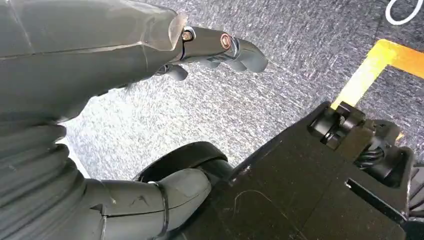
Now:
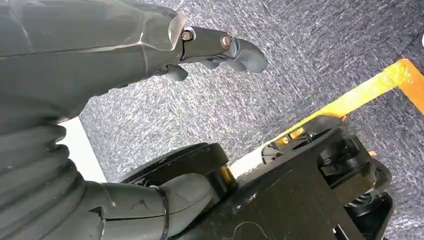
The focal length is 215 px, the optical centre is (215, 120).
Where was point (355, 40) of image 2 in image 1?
[329, 41]
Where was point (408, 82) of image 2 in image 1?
[396, 57]
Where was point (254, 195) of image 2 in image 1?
[248, 167]
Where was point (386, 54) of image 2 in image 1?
[362, 41]
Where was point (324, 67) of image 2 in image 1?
[313, 74]
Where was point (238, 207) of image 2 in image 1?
[234, 180]
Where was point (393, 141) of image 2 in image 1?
[413, 116]
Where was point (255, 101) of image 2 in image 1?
[262, 127]
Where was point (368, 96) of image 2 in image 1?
[366, 82]
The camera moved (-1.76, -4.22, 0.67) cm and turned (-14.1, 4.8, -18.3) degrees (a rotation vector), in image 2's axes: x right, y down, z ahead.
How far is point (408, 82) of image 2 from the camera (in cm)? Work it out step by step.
Same point in image 1: (396, 57)
Lens distortion: small
Without the rotation = (396, 57) rotated by (14.1, -4.8, 18.3) degrees = (397, 62)
Disparity in y = 62 - 82 = -20 px
Pixels from centre = 62 - 120 = -58 px
Depth = (focal length * move down - pixels from centre * move ahead) / disparity = (215 * (-4.22) - (-58) * 0.67) / (-20) = (-907.3 - (-38.86)) / (-20) = -868.44 / (-20) = 43.4 cm
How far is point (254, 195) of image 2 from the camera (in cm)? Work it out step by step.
Same point in image 1: (248, 167)
Lens distortion: small
Without the rotation = (248, 167) rotated by (14.1, -4.8, 18.3) degrees = (222, 119)
Disparity in y = 119 - 195 = -76 px
Pixels from centre = 119 - 120 = -1 px
Depth = (focal length * move down - pixels from centre * move ahead) / disparity = (215 * (-4.22) - (-1) * 0.67) / (-76) = (-907.3 - (-0.67)) / (-76) = -906.63 / (-76) = 11.9 cm
